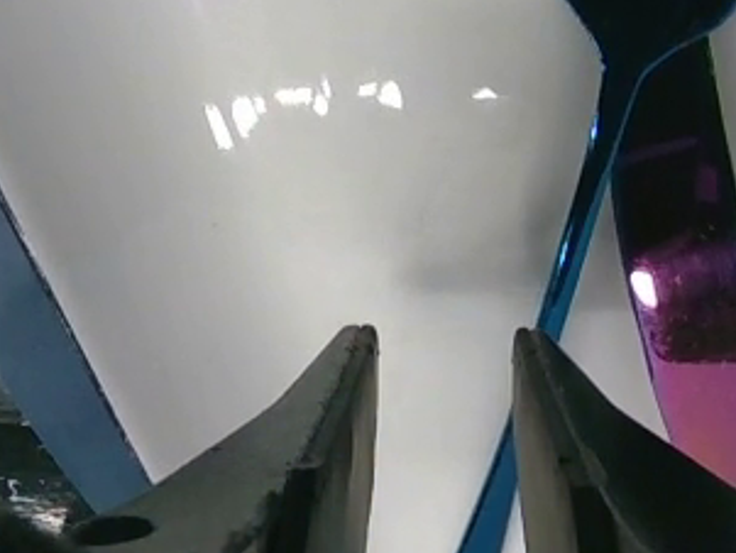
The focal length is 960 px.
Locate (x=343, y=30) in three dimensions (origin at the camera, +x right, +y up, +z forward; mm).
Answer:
(-3, 34, 130)

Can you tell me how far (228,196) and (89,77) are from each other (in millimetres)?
28

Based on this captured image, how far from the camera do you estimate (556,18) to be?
0.402ft

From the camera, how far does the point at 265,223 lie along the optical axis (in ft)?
0.501

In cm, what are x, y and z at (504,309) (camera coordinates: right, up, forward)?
(2.3, -0.5, 16.1)

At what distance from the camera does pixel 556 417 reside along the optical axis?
0.104 meters

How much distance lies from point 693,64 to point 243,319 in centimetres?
8.3

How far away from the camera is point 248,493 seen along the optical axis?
0.087m

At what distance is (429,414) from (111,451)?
8.7cm

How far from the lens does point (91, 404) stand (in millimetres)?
219

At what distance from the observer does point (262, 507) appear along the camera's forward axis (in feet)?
0.271

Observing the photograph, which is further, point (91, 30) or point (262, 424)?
point (91, 30)

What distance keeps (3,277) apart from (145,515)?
0.126 m

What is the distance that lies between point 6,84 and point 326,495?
0.247 ft

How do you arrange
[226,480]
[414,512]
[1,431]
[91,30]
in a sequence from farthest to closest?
[1,431] > [414,512] > [91,30] > [226,480]

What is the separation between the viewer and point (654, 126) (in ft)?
0.421

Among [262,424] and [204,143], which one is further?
[204,143]

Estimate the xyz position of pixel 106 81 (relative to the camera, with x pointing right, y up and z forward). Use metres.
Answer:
(-0.036, 0.027, 0.133)

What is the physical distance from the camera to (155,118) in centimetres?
13.8

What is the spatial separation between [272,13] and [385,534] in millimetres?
123

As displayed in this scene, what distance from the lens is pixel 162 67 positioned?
0.437 ft

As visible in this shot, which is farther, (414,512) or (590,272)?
(414,512)

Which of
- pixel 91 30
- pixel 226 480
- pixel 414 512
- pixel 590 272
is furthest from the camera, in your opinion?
pixel 414 512
